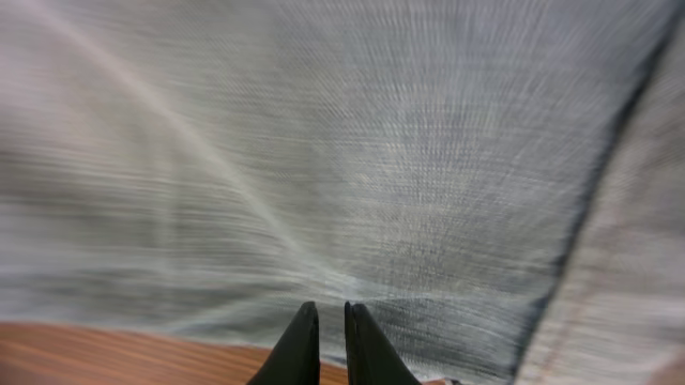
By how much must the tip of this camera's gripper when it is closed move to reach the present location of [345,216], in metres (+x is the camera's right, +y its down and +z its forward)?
(0.002, -0.027, 0.013)

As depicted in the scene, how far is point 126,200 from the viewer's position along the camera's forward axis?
12.4 cm

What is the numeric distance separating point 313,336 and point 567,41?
83mm

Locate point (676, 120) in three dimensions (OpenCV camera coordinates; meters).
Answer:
(0.078, -0.016, 0.079)

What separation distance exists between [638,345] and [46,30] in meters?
0.207

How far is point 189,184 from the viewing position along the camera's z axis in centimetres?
11.5

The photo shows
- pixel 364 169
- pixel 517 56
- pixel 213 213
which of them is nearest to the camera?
pixel 517 56

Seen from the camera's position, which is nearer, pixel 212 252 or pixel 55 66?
pixel 55 66

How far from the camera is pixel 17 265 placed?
15.7 centimetres

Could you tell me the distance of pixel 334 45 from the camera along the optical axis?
0.273ft

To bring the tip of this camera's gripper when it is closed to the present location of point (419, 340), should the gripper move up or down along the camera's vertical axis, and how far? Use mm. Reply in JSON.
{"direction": "down", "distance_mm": 22}

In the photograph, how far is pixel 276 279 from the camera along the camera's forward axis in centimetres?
13.0

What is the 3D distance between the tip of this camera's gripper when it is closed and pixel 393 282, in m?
0.030

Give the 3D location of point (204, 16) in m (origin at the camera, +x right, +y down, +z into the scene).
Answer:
(-0.034, -0.044, 0.086)

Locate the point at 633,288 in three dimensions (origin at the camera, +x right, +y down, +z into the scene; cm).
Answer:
(9.0, 3.0, 10.5)

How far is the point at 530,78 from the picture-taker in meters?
0.079

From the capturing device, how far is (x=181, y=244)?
0.429 feet

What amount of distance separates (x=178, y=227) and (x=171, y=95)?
1.99 inches

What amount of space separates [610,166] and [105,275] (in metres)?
0.187

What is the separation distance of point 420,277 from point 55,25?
129 millimetres

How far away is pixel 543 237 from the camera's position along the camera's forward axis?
101 millimetres

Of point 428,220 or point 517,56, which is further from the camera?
point 428,220

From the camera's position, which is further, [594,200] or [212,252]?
[212,252]

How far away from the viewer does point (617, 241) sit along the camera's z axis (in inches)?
3.86

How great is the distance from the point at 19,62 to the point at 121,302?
0.106 meters

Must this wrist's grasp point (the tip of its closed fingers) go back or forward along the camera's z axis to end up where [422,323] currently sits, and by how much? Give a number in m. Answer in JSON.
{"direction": "forward", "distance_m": 0.033}

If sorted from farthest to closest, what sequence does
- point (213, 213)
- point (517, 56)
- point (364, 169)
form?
point (213, 213) > point (364, 169) > point (517, 56)
